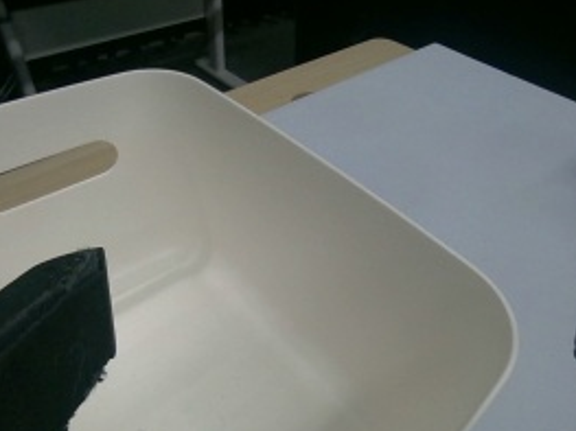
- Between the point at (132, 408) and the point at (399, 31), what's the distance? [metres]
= 1.126
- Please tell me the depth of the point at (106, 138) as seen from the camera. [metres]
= 0.300
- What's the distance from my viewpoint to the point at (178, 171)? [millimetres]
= 336
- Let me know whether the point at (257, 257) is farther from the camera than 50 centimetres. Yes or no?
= no
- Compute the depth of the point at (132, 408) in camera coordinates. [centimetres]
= 28.6
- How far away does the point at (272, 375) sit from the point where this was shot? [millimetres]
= 305
